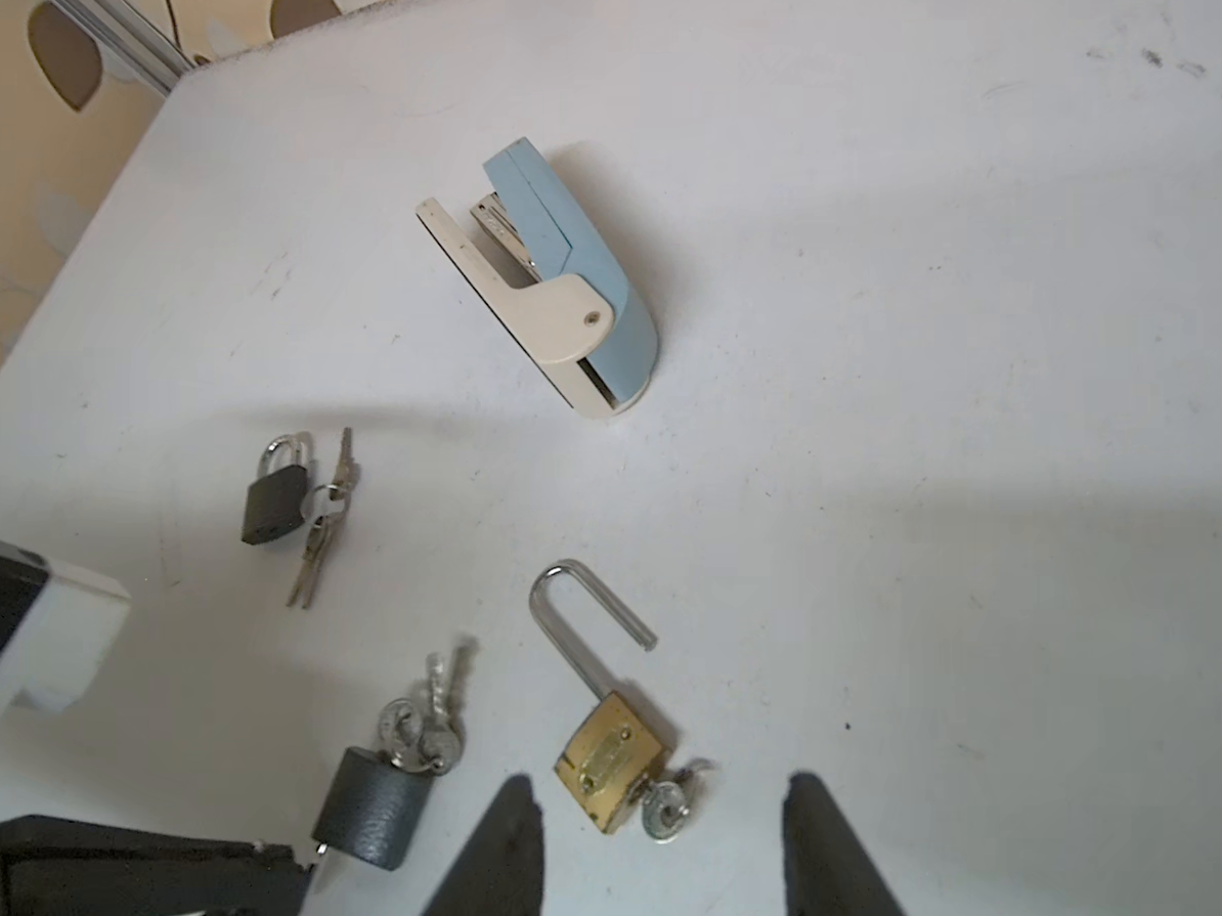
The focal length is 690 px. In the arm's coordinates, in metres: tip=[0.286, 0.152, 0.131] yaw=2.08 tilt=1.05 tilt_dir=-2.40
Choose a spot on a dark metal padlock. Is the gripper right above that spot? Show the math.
Dark metal padlock: pixel (274, 503)
Spot straight below the gripper: (827, 836)
Error right in the picture ≈ -0.246 m
Error up in the picture ≈ 0.136 m
Picture right, in the arm's axes = (cos(yaw), sin(yaw)) = (cos(2.08), sin(2.08)) = (-0.487, 0.873)
Picture up, in the arm's axes = (-sin(yaw), cos(yaw)) = (-0.873, -0.487)
Move = error right × picture right + error up × picture up = -0.246 × (-0.487, 0.873) + 0.136 × (-0.873, -0.487) = (0.001, -0.281) m
Target = tip + move = (0.286, 0.152) + (0.001, -0.281) = (0.287, -0.129) m
Distance to move = √(0.001² + (-0.281)²) = 0.281 m
Lined up (within 0.02 m)? 0.281 ≥ 0.02, so no
